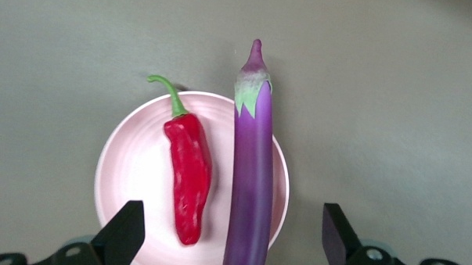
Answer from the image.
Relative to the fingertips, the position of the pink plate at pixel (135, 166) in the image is higher.
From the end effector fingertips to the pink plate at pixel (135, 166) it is 20 centimeters.
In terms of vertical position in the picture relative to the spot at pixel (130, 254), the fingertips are further up.
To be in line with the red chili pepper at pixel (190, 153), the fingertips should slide 5 centimeters to the left.
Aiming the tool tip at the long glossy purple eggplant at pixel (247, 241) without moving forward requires 1 centimeter to the right and 7 centimeters down.
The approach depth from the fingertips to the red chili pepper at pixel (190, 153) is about 13 centimeters.
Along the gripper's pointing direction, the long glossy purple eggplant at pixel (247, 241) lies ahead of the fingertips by 10 centimeters.
